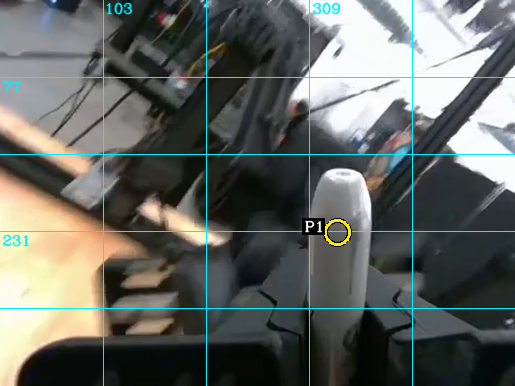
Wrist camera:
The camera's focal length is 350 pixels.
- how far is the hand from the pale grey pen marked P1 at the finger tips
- 4.6 cm
